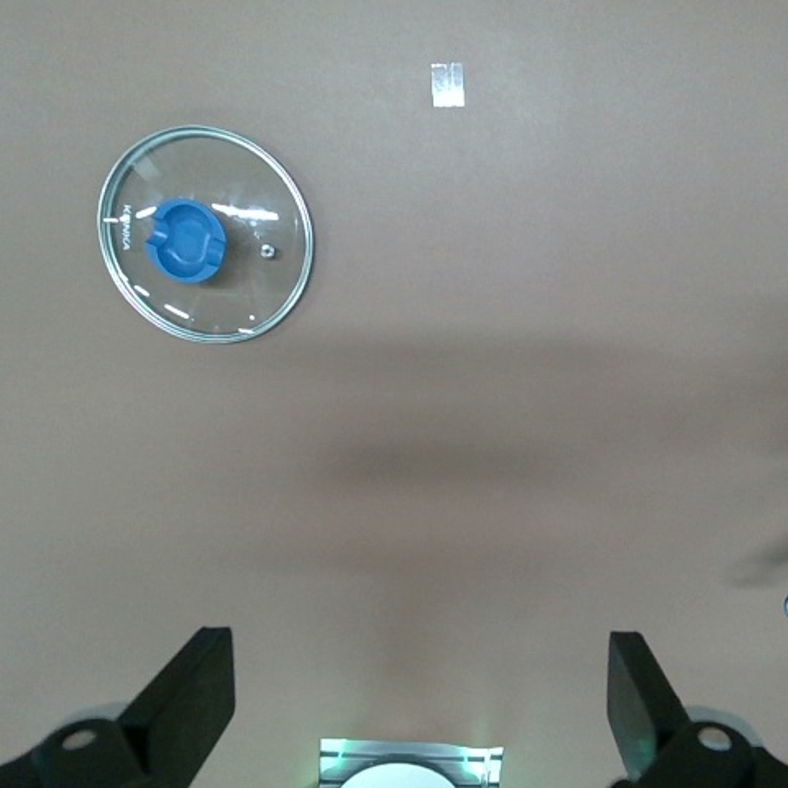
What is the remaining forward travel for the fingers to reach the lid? around 334 mm
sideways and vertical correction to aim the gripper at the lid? left 188 mm and up 161 mm
